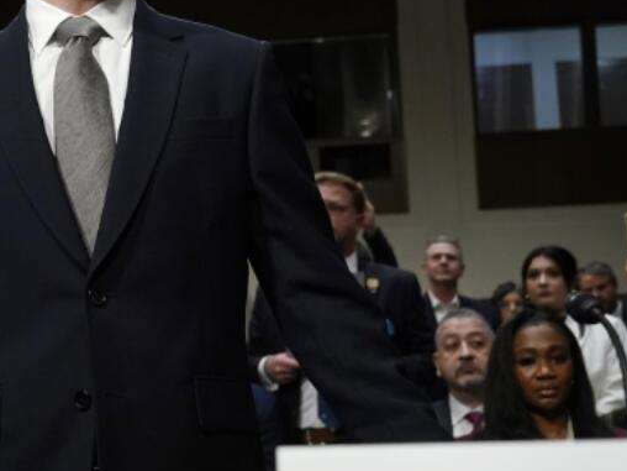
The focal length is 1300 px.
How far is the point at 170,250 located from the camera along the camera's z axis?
131 cm

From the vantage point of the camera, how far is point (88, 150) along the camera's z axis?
1.33 m

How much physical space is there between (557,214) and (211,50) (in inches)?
316

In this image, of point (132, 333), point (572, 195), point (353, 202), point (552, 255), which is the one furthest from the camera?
point (572, 195)

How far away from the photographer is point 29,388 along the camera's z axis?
1.26 meters

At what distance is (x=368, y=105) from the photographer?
959 centimetres

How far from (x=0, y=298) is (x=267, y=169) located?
310 mm

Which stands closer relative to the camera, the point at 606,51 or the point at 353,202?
the point at 353,202

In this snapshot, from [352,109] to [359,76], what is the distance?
263 mm

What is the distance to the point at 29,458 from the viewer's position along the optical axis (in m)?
1.24

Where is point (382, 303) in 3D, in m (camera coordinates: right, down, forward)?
(0.23, 0.23, 4.43)

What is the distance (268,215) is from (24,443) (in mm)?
346

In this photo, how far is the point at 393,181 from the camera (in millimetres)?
9467

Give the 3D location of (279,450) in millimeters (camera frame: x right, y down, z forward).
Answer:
(-19, 120, 736)

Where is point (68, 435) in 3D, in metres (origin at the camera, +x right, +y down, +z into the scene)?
(-0.23, 0.19, 1.24)

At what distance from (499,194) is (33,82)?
8110 millimetres

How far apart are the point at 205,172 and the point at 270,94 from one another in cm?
14

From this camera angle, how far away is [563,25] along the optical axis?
9423 millimetres

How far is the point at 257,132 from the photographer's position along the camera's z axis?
4.64 feet

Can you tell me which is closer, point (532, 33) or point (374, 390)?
point (374, 390)

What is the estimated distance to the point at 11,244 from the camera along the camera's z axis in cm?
131

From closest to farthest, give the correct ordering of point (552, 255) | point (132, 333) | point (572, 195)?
point (132, 333), point (552, 255), point (572, 195)

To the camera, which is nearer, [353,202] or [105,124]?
[105,124]
